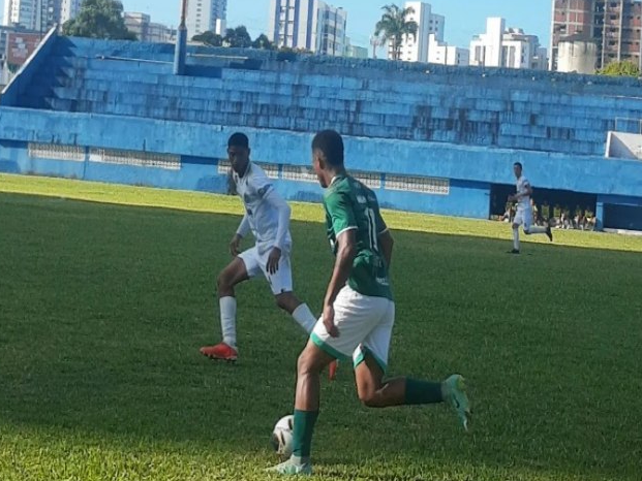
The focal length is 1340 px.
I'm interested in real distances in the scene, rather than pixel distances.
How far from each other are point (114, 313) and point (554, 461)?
19.4 feet

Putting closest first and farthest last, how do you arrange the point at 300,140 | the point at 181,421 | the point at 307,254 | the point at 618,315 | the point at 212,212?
the point at 181,421, the point at 618,315, the point at 307,254, the point at 212,212, the point at 300,140

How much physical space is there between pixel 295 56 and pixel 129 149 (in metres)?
12.7

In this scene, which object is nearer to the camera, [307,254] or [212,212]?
[307,254]

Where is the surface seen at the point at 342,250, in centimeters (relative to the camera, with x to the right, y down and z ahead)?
(11, 5, 689)

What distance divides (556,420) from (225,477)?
3.05 metres

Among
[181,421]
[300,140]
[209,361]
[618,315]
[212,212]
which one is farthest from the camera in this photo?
[300,140]

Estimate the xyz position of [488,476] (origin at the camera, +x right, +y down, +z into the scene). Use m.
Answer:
(0.90, 1.26, 7.17)

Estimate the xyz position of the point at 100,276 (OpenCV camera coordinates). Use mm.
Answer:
(-2563, 415, 15590)

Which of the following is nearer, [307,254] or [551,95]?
[307,254]

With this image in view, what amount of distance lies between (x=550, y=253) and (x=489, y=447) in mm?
19071

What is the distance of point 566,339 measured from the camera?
43.4 ft

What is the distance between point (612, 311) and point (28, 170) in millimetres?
40016

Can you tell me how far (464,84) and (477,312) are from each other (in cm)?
4418

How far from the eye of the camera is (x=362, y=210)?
706 cm

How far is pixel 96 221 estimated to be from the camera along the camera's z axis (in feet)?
82.0

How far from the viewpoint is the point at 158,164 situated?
52.2m

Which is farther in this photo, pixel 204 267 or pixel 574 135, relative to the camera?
pixel 574 135

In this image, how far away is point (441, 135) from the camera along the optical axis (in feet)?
180

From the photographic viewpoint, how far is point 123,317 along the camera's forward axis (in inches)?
488

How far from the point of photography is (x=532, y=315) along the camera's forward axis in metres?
15.1

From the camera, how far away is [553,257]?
2541 centimetres

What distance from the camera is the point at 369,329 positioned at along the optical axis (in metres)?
7.16
